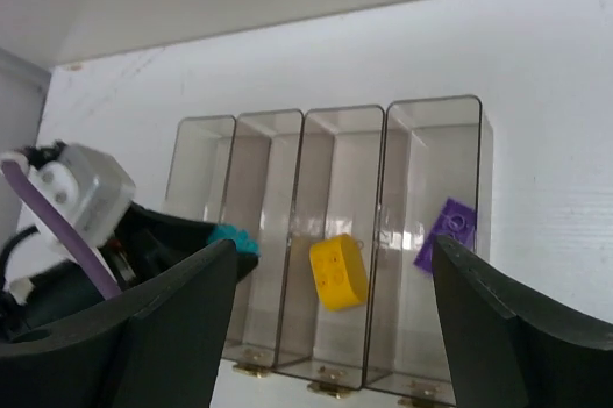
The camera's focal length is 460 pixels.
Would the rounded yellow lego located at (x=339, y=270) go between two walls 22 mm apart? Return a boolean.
false
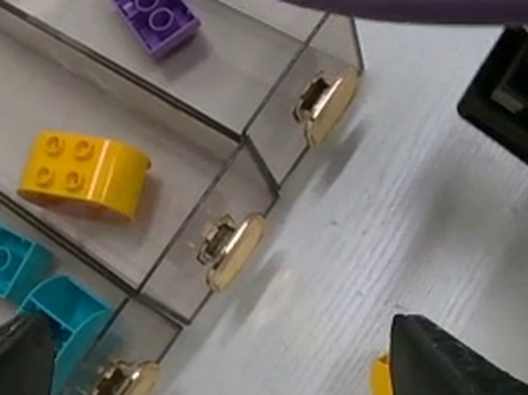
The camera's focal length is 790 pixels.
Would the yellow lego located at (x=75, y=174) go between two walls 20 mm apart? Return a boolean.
false
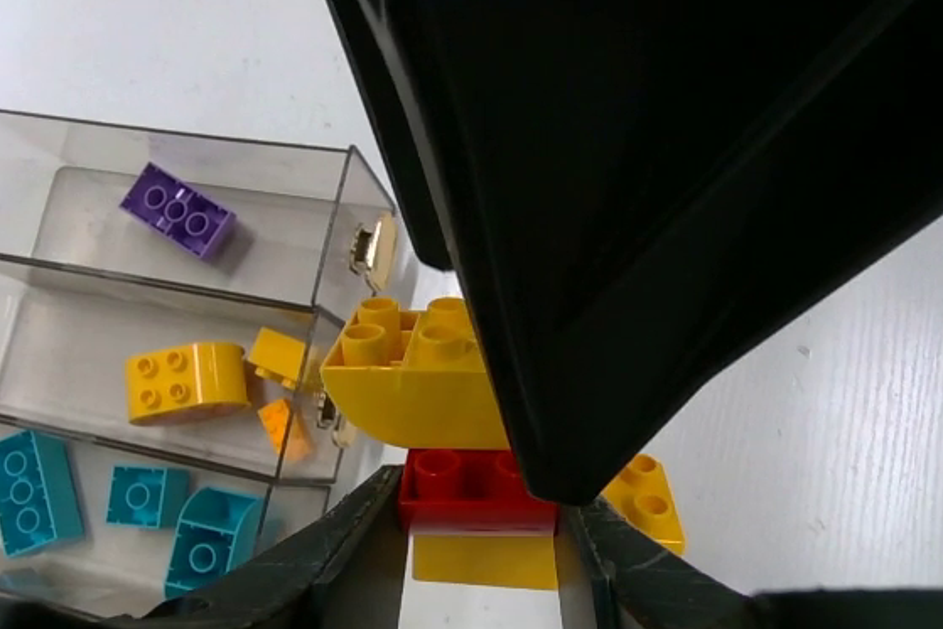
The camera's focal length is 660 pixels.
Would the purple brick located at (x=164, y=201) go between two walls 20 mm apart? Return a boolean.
false
